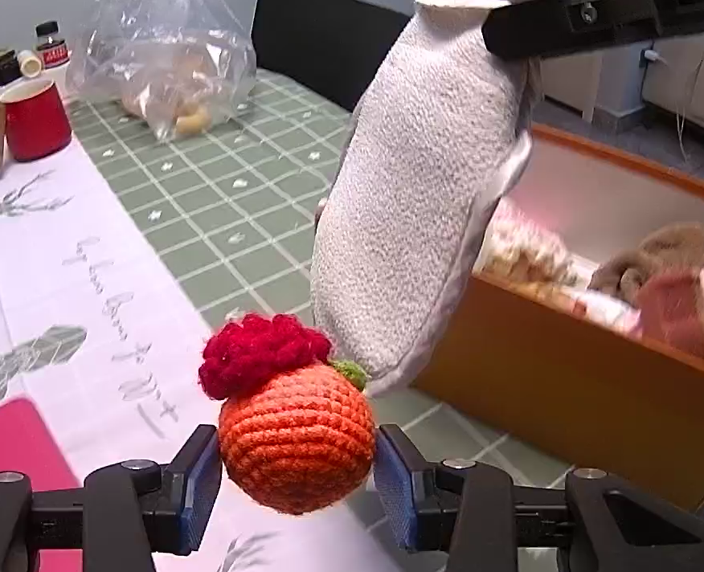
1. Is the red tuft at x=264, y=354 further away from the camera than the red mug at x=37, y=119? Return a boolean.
False
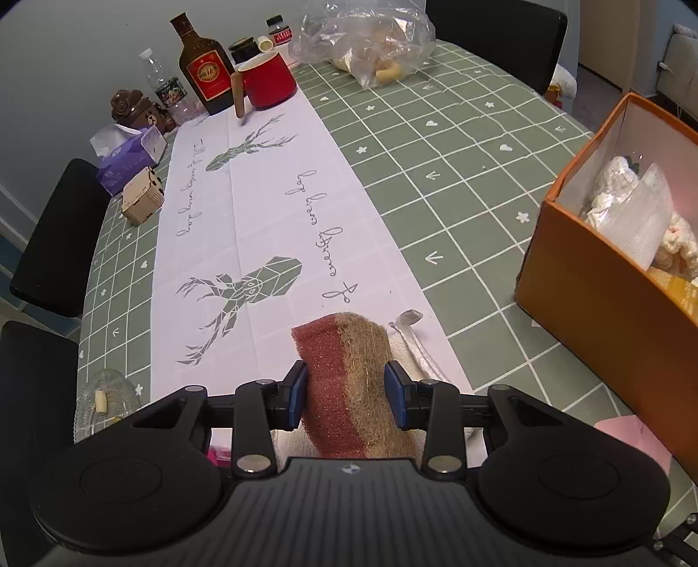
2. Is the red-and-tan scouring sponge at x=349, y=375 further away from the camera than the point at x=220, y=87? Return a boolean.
False
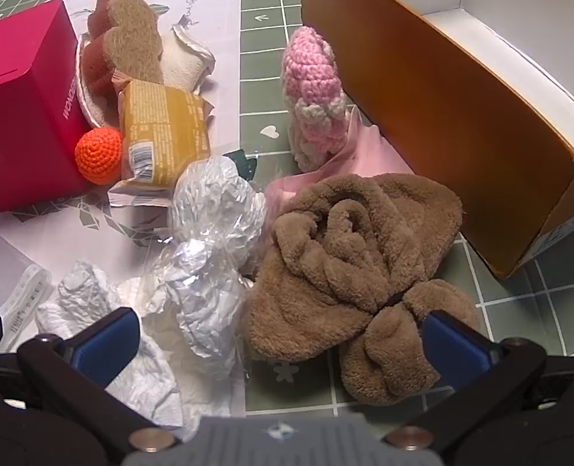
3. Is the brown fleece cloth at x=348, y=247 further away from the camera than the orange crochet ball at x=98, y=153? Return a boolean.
False
